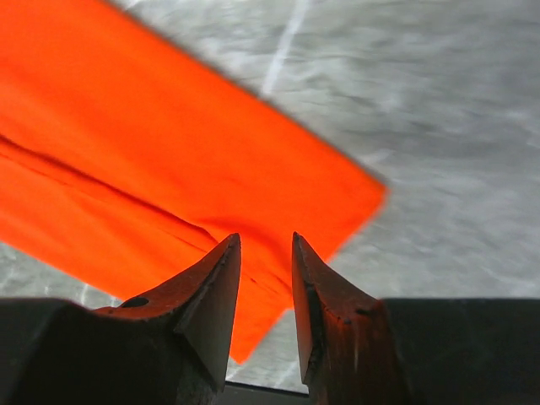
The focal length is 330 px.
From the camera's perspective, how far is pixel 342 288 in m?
0.086

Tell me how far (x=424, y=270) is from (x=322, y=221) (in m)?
0.086

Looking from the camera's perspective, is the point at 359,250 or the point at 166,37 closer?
the point at 166,37

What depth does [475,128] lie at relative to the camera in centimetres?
19.2

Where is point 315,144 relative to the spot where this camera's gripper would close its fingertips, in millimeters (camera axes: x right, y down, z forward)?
(30, -54, 60)

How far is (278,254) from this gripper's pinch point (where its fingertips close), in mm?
106

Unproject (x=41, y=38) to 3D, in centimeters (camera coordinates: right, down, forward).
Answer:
(-13.8, -9.6, 19.3)

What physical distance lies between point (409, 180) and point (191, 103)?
14.6cm

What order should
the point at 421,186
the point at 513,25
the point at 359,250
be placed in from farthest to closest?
the point at 359,250 > the point at 421,186 > the point at 513,25

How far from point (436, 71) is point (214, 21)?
4.95 inches

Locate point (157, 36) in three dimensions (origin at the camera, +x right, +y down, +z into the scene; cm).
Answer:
(-6.9, -9.5, 19.0)

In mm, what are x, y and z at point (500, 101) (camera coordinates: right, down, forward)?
(125, -55, 183)

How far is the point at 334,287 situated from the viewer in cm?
8.7

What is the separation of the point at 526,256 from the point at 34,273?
1.338 ft

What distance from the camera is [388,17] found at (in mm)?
171

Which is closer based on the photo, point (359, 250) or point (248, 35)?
point (248, 35)

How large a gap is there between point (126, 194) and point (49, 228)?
0.086 metres

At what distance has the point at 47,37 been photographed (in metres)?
0.193

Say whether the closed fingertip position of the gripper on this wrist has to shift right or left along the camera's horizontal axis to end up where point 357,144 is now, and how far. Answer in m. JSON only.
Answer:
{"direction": "right", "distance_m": 0.055}

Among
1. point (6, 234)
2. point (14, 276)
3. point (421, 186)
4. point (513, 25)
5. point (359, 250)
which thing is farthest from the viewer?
point (14, 276)

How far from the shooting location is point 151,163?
0.225 m

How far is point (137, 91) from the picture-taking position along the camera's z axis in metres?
0.202

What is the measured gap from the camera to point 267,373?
12.96 inches

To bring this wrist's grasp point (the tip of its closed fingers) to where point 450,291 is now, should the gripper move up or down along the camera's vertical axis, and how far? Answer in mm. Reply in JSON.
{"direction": "down", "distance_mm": 51}

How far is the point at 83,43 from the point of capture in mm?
192

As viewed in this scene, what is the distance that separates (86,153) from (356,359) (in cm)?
24.1
